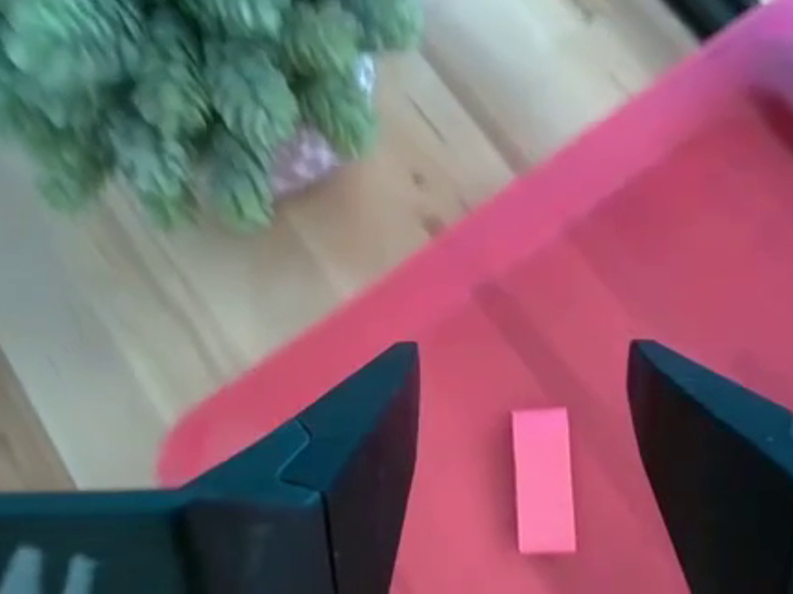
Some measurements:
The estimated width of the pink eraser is 0.02 m.
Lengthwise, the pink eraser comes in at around 0.05 m.
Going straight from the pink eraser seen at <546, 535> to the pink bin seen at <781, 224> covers 0.15 m.
